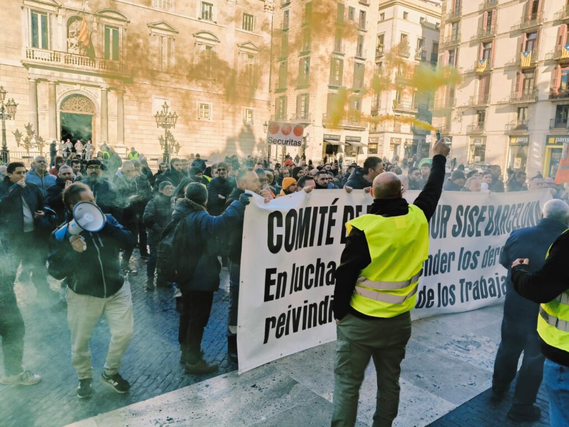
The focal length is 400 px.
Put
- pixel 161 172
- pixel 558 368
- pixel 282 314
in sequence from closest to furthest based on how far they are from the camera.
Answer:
pixel 558 368 < pixel 282 314 < pixel 161 172

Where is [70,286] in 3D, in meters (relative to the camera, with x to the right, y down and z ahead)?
(-1.76, 0.60, 3.32)

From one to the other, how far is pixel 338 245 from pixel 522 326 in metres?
1.85

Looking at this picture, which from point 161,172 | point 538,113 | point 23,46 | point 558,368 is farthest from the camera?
point 538,113

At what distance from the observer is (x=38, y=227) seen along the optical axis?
5215 mm

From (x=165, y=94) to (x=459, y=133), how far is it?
33222 mm

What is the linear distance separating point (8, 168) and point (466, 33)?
113 ft

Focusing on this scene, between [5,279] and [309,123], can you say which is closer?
[5,279]

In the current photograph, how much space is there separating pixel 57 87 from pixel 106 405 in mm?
5330

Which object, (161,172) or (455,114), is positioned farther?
(455,114)

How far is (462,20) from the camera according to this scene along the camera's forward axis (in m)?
31.3

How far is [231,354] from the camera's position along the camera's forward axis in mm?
4117

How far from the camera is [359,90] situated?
39.7ft

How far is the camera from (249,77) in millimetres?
7438

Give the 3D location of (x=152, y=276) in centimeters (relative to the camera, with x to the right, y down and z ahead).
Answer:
(-206, 97, 630)

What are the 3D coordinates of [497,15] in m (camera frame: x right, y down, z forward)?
(17.13, -15.92, 32.53)

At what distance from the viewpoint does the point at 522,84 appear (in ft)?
105

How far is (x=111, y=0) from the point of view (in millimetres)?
5062

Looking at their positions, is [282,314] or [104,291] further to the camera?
[282,314]

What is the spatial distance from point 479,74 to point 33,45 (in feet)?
117

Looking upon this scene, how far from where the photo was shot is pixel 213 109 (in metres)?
8.33

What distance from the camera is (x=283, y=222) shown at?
395 cm

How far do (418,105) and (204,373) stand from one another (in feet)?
88.4
